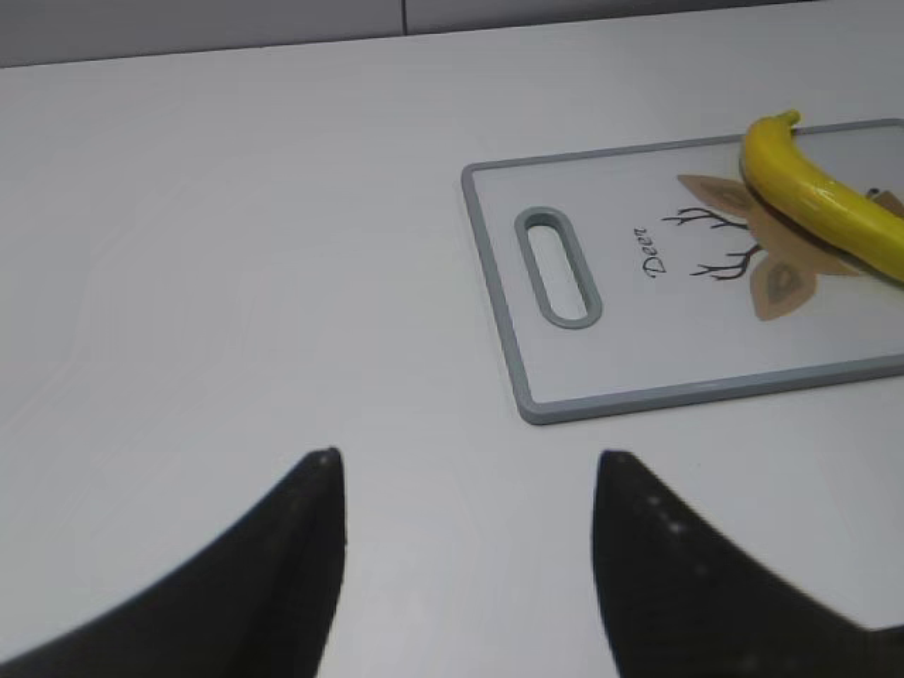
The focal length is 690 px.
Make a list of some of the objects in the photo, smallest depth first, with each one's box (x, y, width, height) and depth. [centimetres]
- white cutting board: [463, 120, 441, 304]; 44.4 cm
- yellow banana: [743, 110, 161, 171]; 44.9 cm

